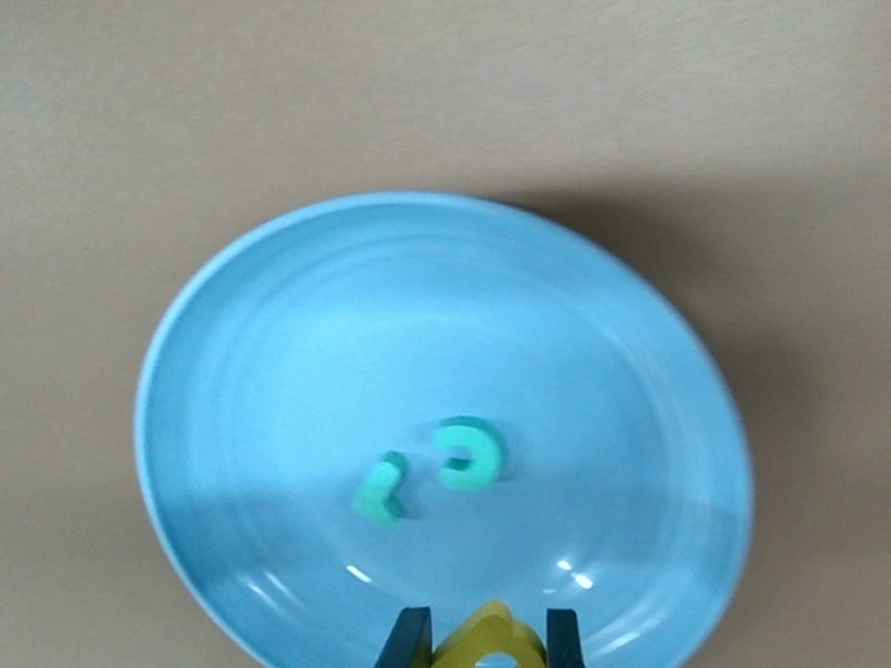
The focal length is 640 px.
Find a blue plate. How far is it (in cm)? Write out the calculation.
Position in the image: (362, 320)
Edge pixels: (136, 442), (743, 439)
Span in the image = √((743 - 136)² + (442 - 439)²) = 607 px
True span ≈ 18.6 cm
Depth = focal length × true span / span in the image = 640 × 18.6 / 607 = 19.6 cm
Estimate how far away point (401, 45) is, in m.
0.173
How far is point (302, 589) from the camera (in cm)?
23.8
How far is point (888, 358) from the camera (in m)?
0.191
